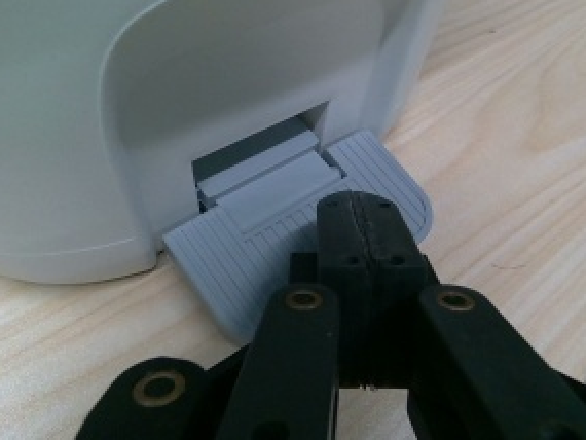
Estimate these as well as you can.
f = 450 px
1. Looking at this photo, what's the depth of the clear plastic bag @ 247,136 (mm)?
I'd need a view that shows the clear plastic bag, and this one doesn't.
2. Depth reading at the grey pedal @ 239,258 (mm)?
The grey pedal @ 239,258 sits about 112 mm away.
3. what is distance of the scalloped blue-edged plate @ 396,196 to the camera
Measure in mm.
The camera can't see the scalloped blue-edged plate from here.
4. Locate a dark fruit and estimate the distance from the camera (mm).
No dark fruit in view, so I can't say.
